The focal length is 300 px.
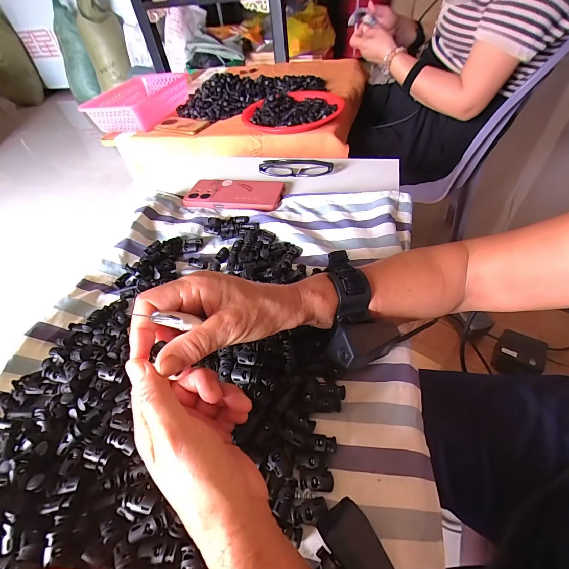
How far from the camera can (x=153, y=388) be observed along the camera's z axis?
7.34 inches

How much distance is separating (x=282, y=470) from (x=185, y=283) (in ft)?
0.53

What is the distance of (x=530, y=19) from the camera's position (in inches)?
22.96

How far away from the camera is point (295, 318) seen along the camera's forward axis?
254mm

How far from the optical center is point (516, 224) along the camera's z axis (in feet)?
7.08

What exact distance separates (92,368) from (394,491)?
0.979 feet

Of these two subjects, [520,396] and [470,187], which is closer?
[520,396]

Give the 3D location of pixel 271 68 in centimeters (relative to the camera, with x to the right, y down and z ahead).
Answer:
(-4.9, -83.9, 118.5)

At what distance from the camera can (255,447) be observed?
249 mm

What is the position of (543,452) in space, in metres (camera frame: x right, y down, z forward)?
(0.258, 0.167, 0.304)

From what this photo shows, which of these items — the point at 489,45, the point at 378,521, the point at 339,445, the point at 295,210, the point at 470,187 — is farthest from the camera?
the point at 470,187

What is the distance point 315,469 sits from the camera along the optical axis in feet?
0.80

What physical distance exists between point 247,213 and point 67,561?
41.8cm

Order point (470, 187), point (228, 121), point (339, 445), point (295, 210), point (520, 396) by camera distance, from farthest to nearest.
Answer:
point (470, 187) > point (228, 121) > point (295, 210) > point (520, 396) > point (339, 445)

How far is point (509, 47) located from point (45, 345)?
0.95m

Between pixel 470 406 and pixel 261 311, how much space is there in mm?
285

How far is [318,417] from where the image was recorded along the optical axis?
276 millimetres

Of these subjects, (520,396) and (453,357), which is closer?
(520,396)

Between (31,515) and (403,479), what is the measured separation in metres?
0.28

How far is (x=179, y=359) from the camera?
0.20 meters

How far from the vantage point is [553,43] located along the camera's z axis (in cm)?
61.9

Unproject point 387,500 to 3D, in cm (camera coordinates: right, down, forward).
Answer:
(7.8, 16.3, 23.0)

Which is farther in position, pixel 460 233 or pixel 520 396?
pixel 460 233
